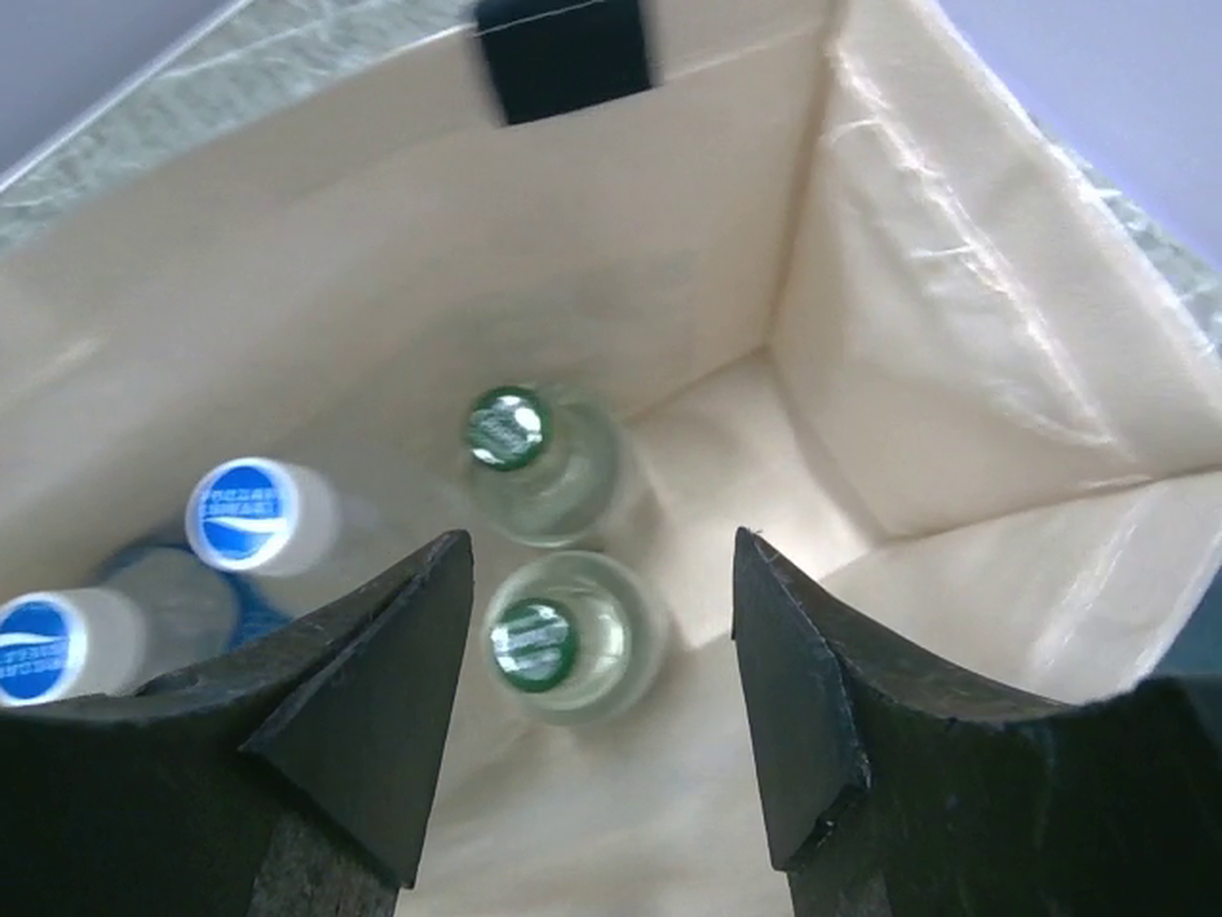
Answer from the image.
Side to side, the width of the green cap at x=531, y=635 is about 2.4 centimeters.
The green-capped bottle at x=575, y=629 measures 6.0 centimeters across.
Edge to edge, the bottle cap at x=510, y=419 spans 2.5 centimeters.
